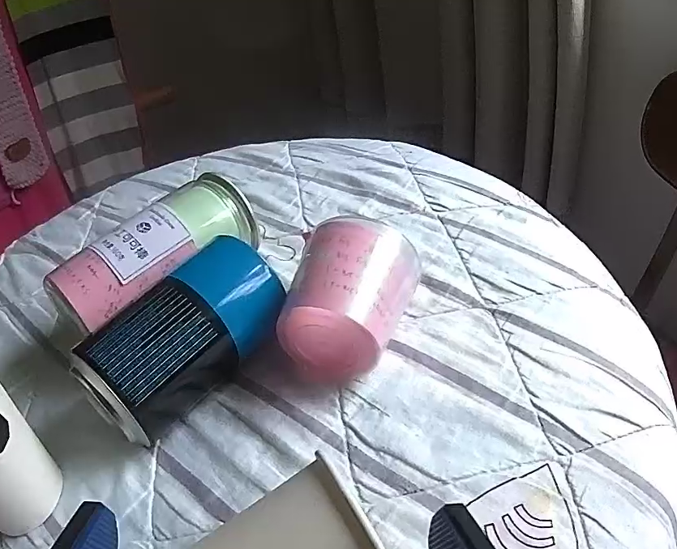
Q: Tell me the distance from the viewpoint to the spot at pixel (509, 406). Answer in inches. Roughly is fine. Answer in JSON.
A: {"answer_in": 9}
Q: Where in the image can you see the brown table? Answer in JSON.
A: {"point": null}
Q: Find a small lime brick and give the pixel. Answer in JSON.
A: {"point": null}
